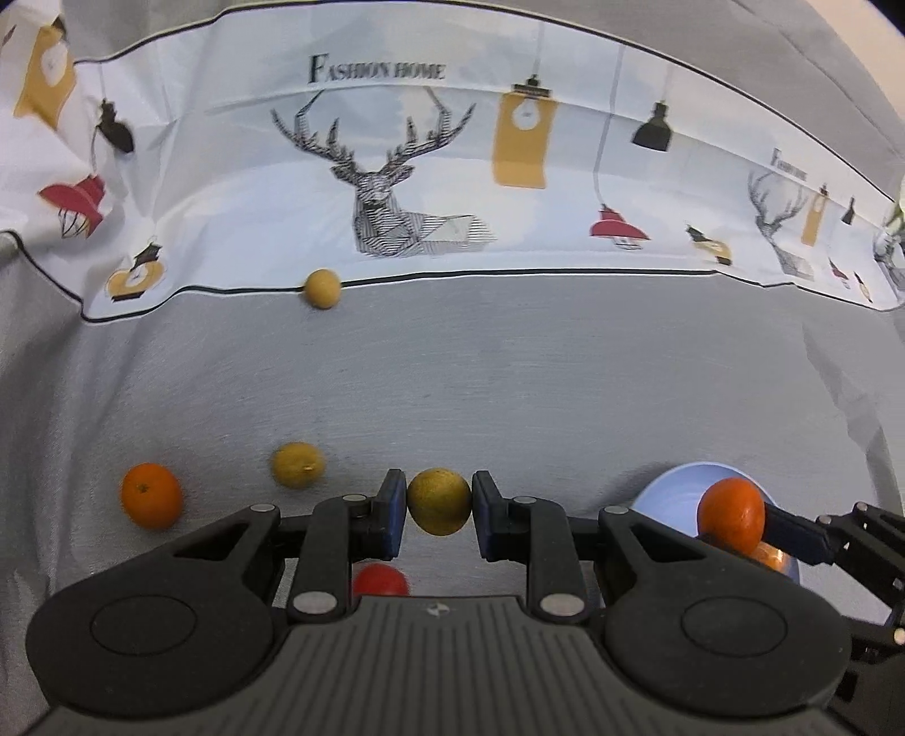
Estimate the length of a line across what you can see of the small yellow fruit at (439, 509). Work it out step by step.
Actual span ≈ 2.4 cm
Opposite edges: (439, 467), (439, 536)
Span in pixels = 536 - 467 = 69 px
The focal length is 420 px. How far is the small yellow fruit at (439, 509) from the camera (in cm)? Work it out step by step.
Distance = focal length × actual span / span in pixels = 420 × 2.4 / 69 = 14.6 cm
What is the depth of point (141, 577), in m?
0.06
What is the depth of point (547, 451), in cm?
27.3
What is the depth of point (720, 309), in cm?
37.8
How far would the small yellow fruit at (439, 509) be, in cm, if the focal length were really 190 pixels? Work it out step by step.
Distance = focal length × actual span / span in pixels = 190 × 2.4 / 69 = 6.6 cm
